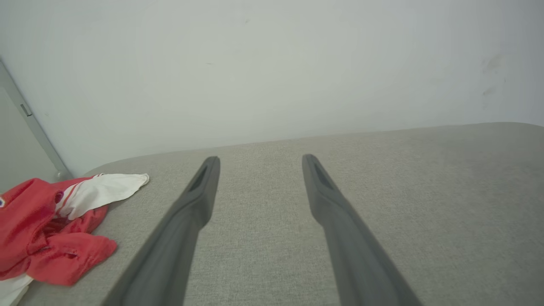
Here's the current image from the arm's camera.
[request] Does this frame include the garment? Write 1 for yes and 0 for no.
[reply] 1
